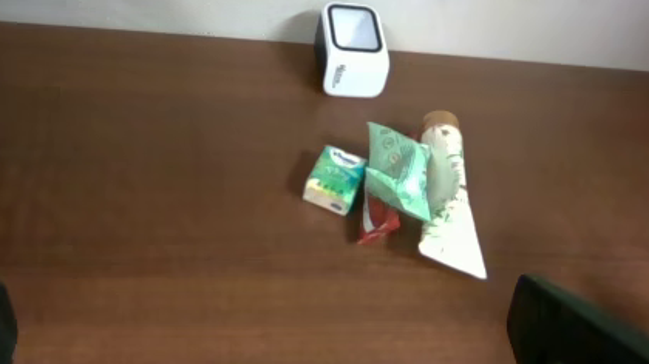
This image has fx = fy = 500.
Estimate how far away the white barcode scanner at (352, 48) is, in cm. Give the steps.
Actual size ≈ 13.4 cm
Edges: (352, 5), (352, 96)
Size in the image = 96 − 5 = 91 px
Distance = focal length × actual size / size in the image = 500 × 13.4 / 91 = 73.6 cm
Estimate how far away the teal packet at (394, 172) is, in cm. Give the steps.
Actual size ≈ 6.2 cm
Edges: (366, 172), (427, 172)
Size in the image = 427 − 366 = 61 px
Distance = focal length × actual size / size in the image = 500 × 6.2 / 61 = 50.8 cm
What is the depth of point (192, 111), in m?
0.642
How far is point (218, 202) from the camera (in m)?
0.535
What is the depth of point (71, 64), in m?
0.679
